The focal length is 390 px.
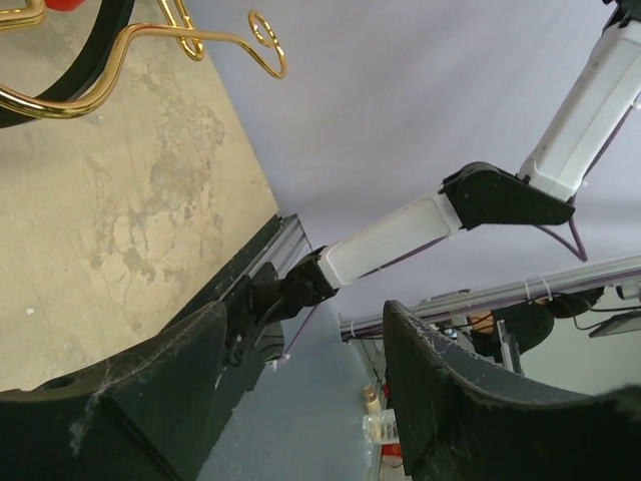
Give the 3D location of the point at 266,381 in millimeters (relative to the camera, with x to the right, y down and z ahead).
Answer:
(-90, 212, 599)

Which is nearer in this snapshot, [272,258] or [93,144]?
[93,144]

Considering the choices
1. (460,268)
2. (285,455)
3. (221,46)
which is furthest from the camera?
(460,268)

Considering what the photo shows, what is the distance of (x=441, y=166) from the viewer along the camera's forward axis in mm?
749

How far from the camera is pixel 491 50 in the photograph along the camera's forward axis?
0.65 meters

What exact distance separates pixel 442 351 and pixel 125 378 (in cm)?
6.9

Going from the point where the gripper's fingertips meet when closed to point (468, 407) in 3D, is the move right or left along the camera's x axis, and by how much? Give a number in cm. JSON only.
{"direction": "right", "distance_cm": 3.2}

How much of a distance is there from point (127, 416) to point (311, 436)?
67.4 cm

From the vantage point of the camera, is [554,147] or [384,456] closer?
[554,147]

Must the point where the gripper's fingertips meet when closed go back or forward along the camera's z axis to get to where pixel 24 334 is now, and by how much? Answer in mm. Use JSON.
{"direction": "forward", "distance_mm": 168}

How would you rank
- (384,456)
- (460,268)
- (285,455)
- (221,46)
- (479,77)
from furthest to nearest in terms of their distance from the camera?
1. (384,456)
2. (460,268)
3. (221,46)
4. (479,77)
5. (285,455)

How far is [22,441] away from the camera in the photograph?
0.160ft

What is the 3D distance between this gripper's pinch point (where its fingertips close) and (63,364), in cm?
30.3

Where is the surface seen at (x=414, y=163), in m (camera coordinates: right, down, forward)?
(0.173, -0.156, 0.760)

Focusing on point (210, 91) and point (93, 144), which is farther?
point (210, 91)

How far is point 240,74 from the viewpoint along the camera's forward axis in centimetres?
76.6

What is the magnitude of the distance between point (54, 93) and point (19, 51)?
0.858 feet

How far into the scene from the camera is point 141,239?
456mm

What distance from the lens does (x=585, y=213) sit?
2.357 feet

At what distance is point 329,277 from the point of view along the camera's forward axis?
1.787 feet

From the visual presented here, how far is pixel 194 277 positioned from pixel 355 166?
1.342 feet

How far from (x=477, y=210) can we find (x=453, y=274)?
16.25 inches

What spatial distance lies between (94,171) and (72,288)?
0.438 ft

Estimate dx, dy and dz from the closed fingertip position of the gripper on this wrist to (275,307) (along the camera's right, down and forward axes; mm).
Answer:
(-66, 69, 433)

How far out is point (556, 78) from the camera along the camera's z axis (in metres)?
0.64

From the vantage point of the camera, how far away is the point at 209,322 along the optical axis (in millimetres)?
124

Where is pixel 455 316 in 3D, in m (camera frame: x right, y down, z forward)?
(0.281, 0.156, 0.841)
